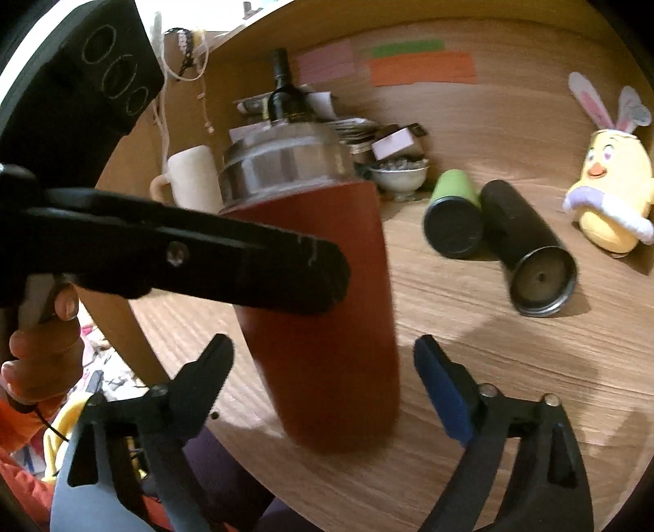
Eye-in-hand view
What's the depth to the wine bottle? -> Approximately 32.9 cm.
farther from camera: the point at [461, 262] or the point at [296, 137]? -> the point at [461, 262]
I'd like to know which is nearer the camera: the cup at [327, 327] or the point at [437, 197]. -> The cup at [327, 327], it seems.
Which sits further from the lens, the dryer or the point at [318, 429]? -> I can't find the dryer in this picture.
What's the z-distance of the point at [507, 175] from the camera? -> Roughly 33.4 cm from the viewpoint.
